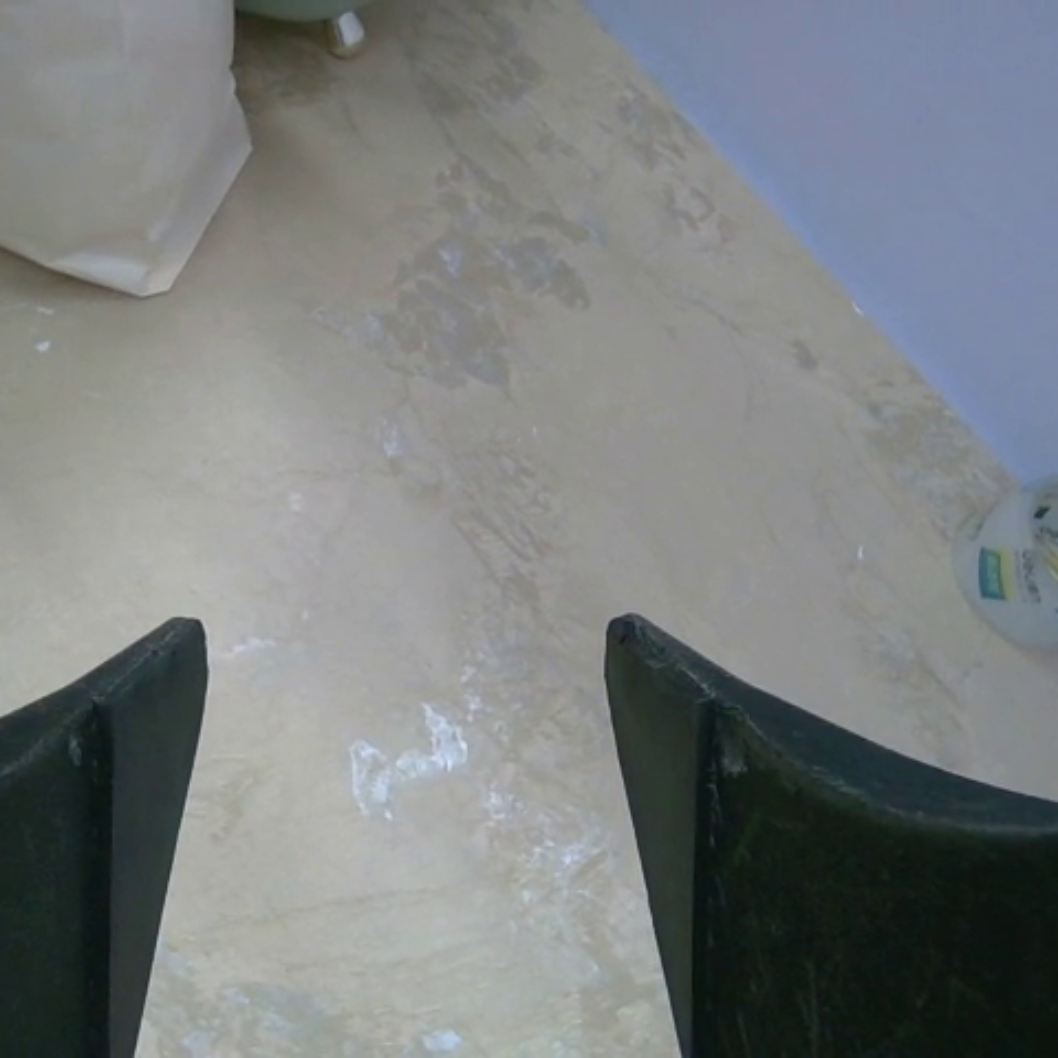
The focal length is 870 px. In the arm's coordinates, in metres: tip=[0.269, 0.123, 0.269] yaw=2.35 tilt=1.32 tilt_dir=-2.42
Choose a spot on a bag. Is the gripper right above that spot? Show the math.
Bag: at (71, 131)
Where the gripper would land: (281, 808)
Error right in the image ≈ -0.111 m
Error up in the image ≈ 0.250 m
Image right, in the arm's axes = (cos(yaw), sin(yaw)) = (cos(2.35), sin(2.35)) = (-0.703, 0.711)
Image up, in the arm's axes = (-sin(yaw), cos(yaw)) = (-0.711, -0.703)
Move = error right · image right + error up · image up = -0.111 · (-0.703, 0.711) + 0.250 · (-0.711, -0.703) = (-0.100, -0.255) m
Goal = tip + move = (0.269, 0.123) + (-0.100, -0.255) = (0.169, -0.132) m
Length of the move = √((-0.100)² + (-0.255)²) = 0.274 m
Lined up (within 0.02 m)? 0.274 ≥ 0.02, so no
